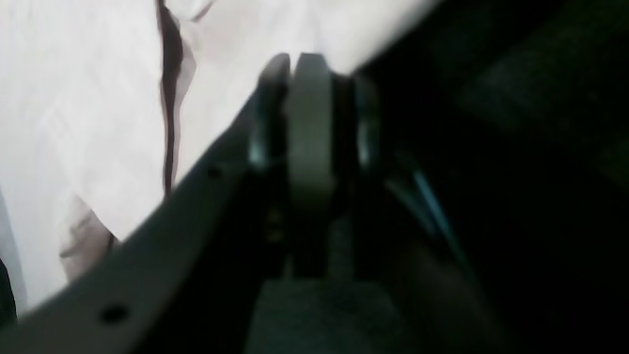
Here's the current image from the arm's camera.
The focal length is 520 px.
The distance between the camera and point (474, 77) comes out to 9.4 centimeters.
Point (597, 3) lies at a distance from point (546, 61) of about 1.2 centimeters.
Measured in 3D, the distance from point (468, 65) to point (549, 40) is 1.4 centimeters.
The distance separating point (514, 68) and point (474, 77) is roughly 0.7 centimeters.
Seen from the camera, point (514, 68) lies at a depth of 9.2 centimeters.
Between point (597, 3) and point (21, 23), the object deeper in the scene is point (21, 23).
From where the picture was taken, point (546, 61) is about 8.8 centimeters away.
The distance from the camera to point (549, 40) is 8.7 centimeters.
